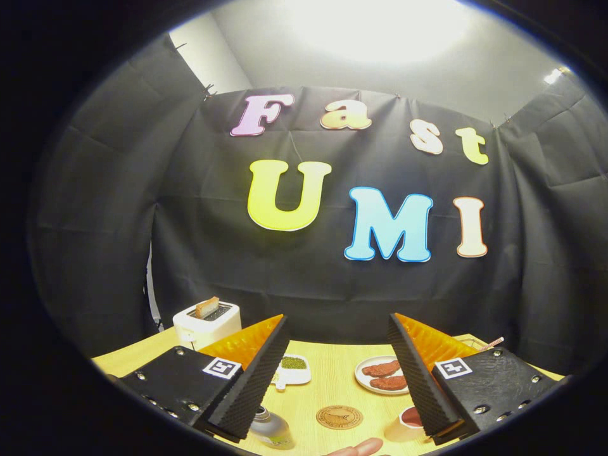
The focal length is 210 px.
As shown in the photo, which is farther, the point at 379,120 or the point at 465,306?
the point at 379,120

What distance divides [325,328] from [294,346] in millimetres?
166

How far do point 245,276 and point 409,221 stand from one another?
629 millimetres

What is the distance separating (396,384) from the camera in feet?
1.00

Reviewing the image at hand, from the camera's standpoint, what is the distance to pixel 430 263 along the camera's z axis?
64.1cm

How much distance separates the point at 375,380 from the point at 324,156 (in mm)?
837

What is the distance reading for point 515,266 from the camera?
1.786 ft

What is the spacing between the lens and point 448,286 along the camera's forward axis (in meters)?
0.62

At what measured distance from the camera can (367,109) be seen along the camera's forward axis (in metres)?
0.78

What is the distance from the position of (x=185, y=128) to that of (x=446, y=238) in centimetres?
137.4

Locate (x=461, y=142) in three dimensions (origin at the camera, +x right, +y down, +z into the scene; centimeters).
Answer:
(72.8, -49.5, 70.9)

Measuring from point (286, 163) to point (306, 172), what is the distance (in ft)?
0.31

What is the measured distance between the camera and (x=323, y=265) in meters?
0.68

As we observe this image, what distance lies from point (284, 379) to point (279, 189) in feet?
2.21

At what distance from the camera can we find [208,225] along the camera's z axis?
75.1cm

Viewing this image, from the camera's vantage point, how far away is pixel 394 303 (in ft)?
2.08

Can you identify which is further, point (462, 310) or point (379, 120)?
point (379, 120)

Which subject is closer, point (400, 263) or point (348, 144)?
point (400, 263)

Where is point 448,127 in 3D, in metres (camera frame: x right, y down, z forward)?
(0.676, -0.594, 0.730)

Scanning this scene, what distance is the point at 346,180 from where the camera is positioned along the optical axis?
72.5 centimetres

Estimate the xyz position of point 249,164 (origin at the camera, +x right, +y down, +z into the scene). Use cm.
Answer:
(-22.3, -28.7, 77.5)
